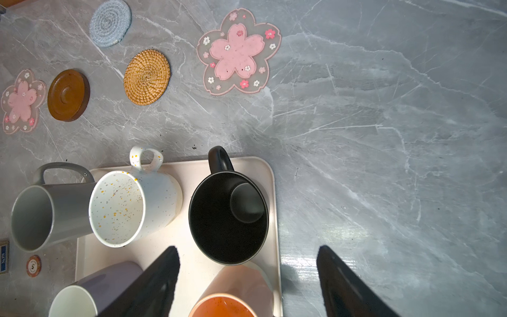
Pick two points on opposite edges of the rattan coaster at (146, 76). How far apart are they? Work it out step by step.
Actual span ~ 10.7 cm
Edges: (132, 101), (161, 53)
Span in pixels = sqrt((161 - 132)**2 + (101 - 53)**2) = 56 px
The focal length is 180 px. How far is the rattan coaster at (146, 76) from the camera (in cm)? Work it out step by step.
Distance from the camera = focal length * actual span / span in pixels = 180 * 10.7 / 56 = 34.4 cm
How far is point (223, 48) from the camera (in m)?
0.324
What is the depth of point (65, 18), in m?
0.435
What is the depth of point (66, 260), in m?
0.358
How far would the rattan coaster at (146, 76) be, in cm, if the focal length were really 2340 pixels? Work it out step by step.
Distance from the camera = focal length * actual span / span in pixels = 2340 * 10.7 / 56 = 447.1 cm
